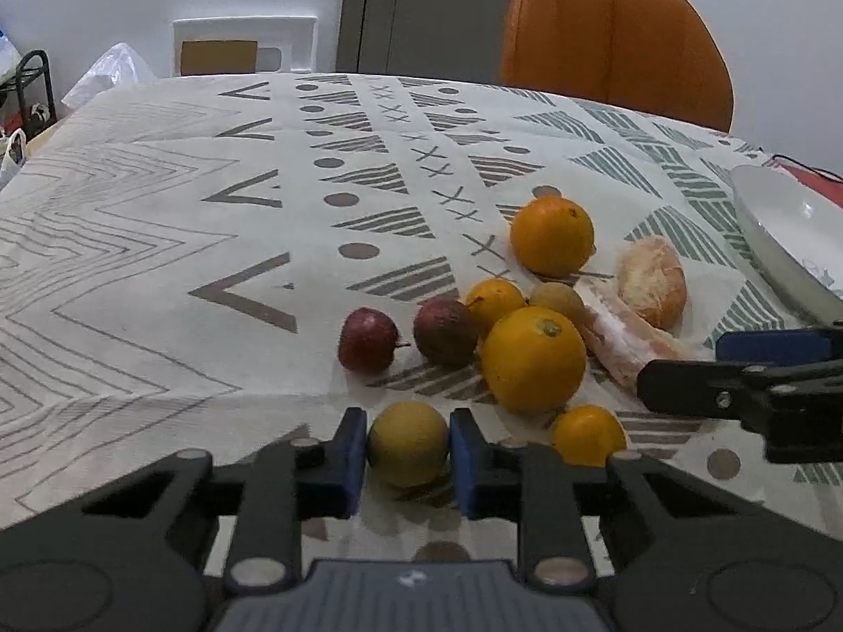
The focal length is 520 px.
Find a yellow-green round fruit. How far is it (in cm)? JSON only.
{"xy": [407, 443], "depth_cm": 13.7}
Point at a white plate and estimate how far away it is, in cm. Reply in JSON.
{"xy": [816, 252], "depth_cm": 32.5}
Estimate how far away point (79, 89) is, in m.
1.178
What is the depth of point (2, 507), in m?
0.116
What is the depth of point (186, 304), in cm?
19.4
